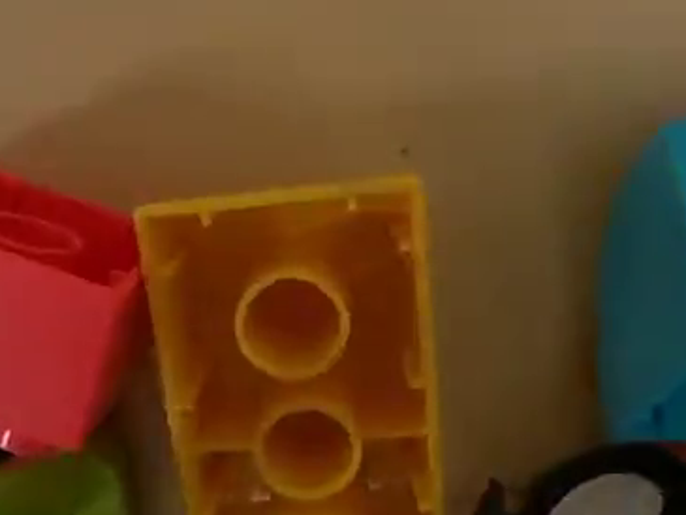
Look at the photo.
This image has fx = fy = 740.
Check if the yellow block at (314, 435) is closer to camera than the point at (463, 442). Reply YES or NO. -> YES
